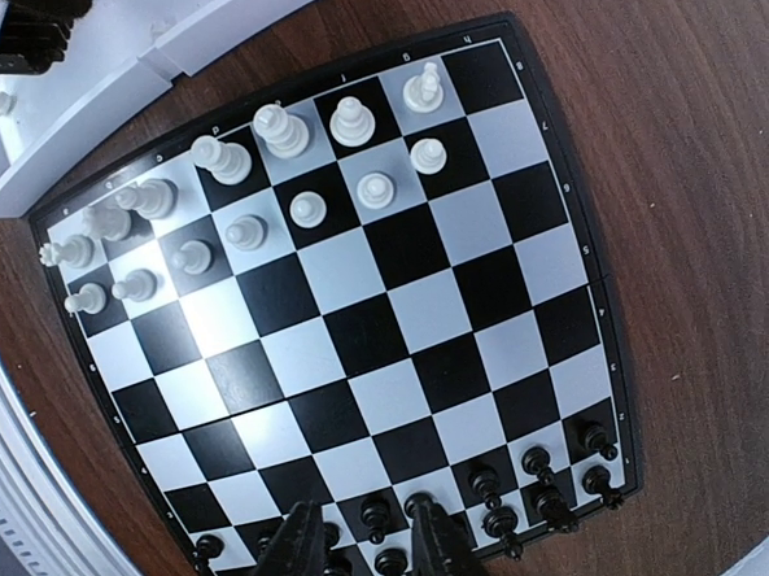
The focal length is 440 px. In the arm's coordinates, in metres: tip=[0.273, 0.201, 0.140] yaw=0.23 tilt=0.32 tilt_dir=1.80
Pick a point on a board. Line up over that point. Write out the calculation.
Board: pixel (387, 352)
Where the gripper would land: (366, 382)
Offset right in the image ≈ 0.010 m
Offset up in the image ≈ 0.015 m
Image right, in the arm's axes = (cos(yaw), sin(yaw)) = (cos(0.23), sin(0.23)) = (0.974, 0.228)
Image up, in the arm's axes = (-sin(yaw), cos(yaw)) = (-0.228, 0.974)
Move = offset right × image right + offset up × image up = 0.010 × (0.974, 0.228) + 0.015 × (-0.228, 0.974) = (0.006, 0.017) m
Goal = tip + move = (0.273, 0.201) + (0.006, 0.017) = (0.279, 0.218) m
Distance to move = √(0.006² + 0.017²) = 0.018 m
Lined up before the move (within 0.02 m)? 0.018 < 0.02, so yes
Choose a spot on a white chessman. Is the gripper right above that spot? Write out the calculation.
White chessman: pixel (285, 136)
Where the gripper would land: (366, 382)
Offset right in the image ≈ -0.029 m
Offset up in the image ≈ 0.108 m
Image right, in the arm's axes = (cos(yaw), sin(yaw)) = (cos(0.23), sin(0.23)) = (0.974, 0.228)
Image up, in the arm's axes = (-sin(yaw), cos(yaw)) = (-0.228, 0.974)
Move = offset right × image right + offset up × image up = -0.029 × (0.974, 0.228) + 0.108 × (-0.228, 0.974) = (-0.053, 0.099) m
Goal = tip + move = (0.273, 0.201) + (-0.053, 0.099) = (0.220, 0.300) m
Distance to move = √((-0.053)² + 0.099²) = 0.112 m
Lined up (within 0.02 m)? 0.112 ≥ 0.02, so no
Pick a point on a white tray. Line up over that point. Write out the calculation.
White tray: pixel (148, 33)
Where the gripper would land: (366, 382)
Offset right in the image ≈ -0.115 m
Offset up in the image ≈ 0.187 m
Image right, in the arm's axes = (cos(yaw), sin(yaw)) = (cos(0.23), sin(0.23)) = (0.974, 0.228)
Image up, in the arm's axes = (-sin(yaw), cos(yaw)) = (-0.228, 0.974)
Move = offset right × image right + offset up × image up = -0.115 × (0.974, 0.228) + 0.187 × (-0.228, 0.974) = (-0.155, 0.156) m
Goal = tip + move = (0.273, 0.201) + (-0.155, 0.156) = (0.118, 0.357) m
Distance to move = √((-0.155)² + 0.156²) = 0.220 m
Lined up before the move (within 0.02 m)? 0.220 ≥ 0.02, so no
